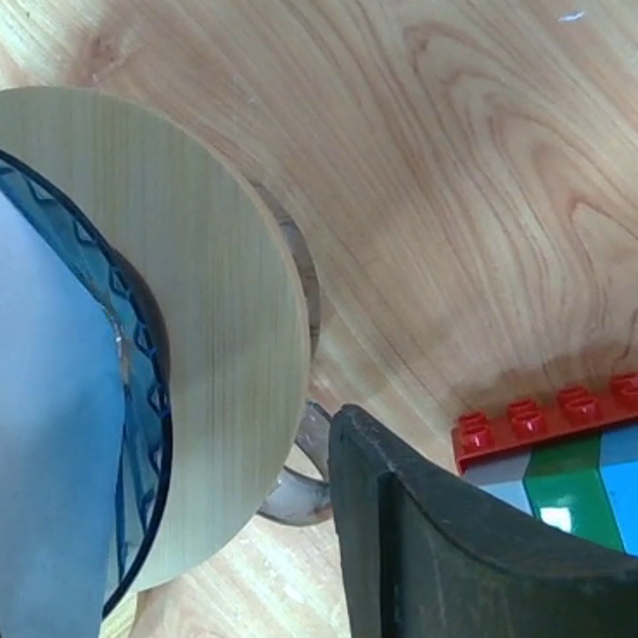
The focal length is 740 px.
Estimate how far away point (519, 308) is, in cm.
24.6
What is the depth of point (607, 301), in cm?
23.9
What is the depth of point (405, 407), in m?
0.260
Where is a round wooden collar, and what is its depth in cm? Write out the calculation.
Pixel: (177, 211)
Edge pixels: (75, 91), (251, 516)
Size in the image = √((251 - 75)² + (516 - 91)²) = 460 px
Physical size ≈ 10.1 cm
Distance = focal length × physical size / size in the image = 740 × 10.1 / 460 = 16.2 cm
